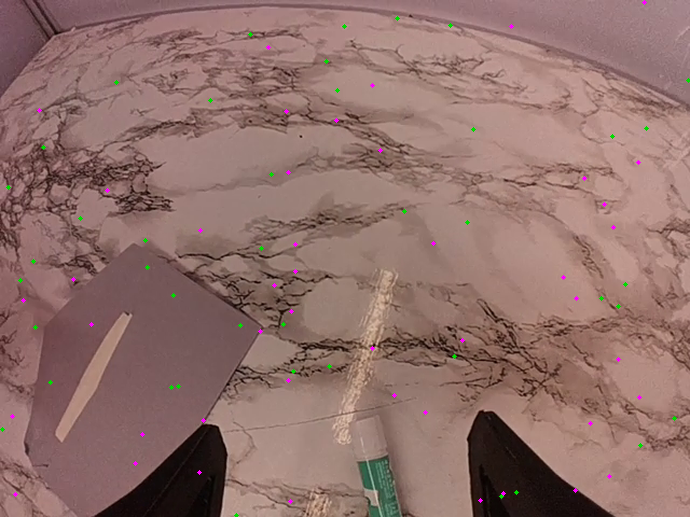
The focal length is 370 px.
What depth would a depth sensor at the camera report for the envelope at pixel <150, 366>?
~0.242 m.
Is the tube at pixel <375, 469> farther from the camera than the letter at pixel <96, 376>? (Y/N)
N.
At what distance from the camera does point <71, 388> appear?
~0.238 m.
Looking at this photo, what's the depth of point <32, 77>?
~0.450 m.
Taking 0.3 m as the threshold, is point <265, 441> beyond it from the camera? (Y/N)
N.
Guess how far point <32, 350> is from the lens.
~0.253 m.
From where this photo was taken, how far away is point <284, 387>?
~0.231 m.
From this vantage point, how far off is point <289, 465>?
~0.210 m.
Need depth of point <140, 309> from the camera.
~0.261 m.
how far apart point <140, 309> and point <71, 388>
~0.095 m.
